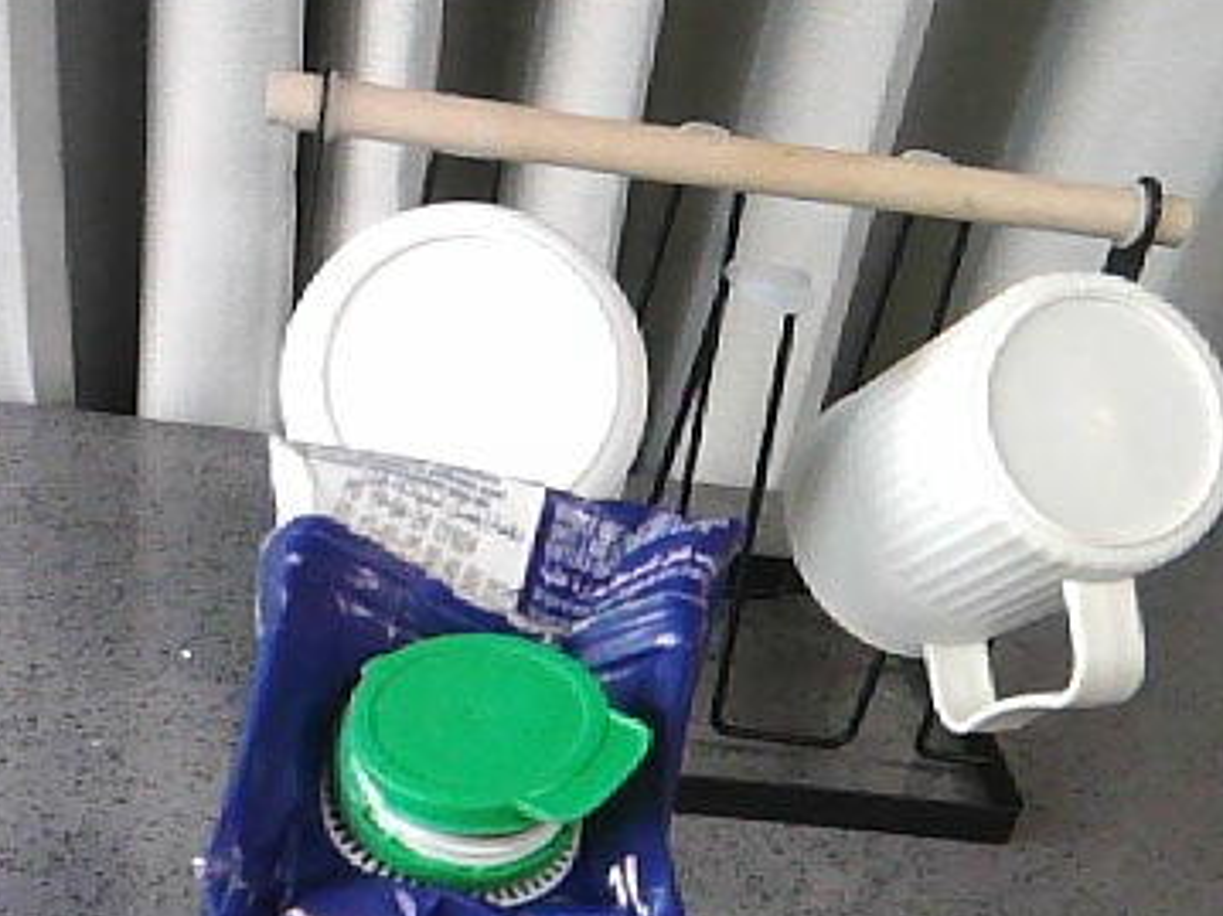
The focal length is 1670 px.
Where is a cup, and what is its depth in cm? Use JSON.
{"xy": [1044, 454], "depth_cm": 39.1}
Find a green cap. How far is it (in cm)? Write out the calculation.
Location: (485, 740)
Edge pixels: (381, 856), (557, 652)
Apparent span = sqrt((557 - 381)^2 + (856 - 652)^2) = 269 px
Real span ≈ 3.2 cm
Distance from the camera = focal length * real span / apparent span = 1670 * 3.2 / 269 = 19.9 cm
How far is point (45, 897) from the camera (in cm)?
42.1
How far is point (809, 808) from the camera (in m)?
0.484
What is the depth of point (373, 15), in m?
0.517
